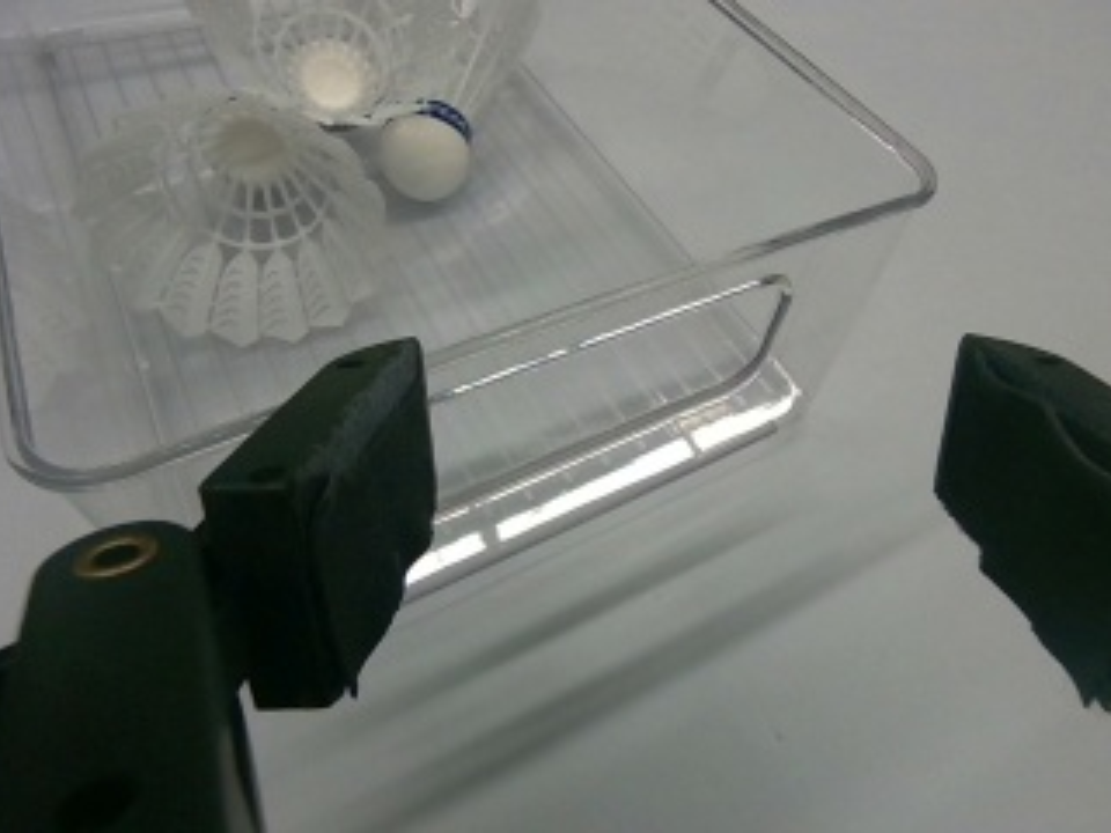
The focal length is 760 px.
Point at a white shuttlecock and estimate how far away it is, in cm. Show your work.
Position in the image: (227, 206)
Edges: (88, 222), (383, 222)
Size in pixels = 383 - 88 = 295 px
Real size ~ 8.2 cm
Depth = focal length * real size / size in pixels = 760 * 8.2 / 295 = 21.1 cm
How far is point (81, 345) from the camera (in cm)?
19.1
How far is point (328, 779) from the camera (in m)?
0.142
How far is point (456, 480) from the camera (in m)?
0.182
